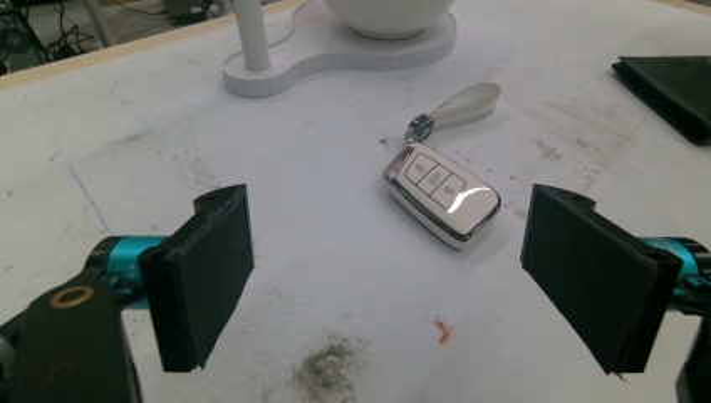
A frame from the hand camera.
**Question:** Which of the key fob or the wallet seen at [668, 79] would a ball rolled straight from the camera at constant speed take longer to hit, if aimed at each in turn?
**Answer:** The wallet.

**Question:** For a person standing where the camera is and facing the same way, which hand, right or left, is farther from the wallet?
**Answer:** Left.

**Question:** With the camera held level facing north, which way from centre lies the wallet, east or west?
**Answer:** East.

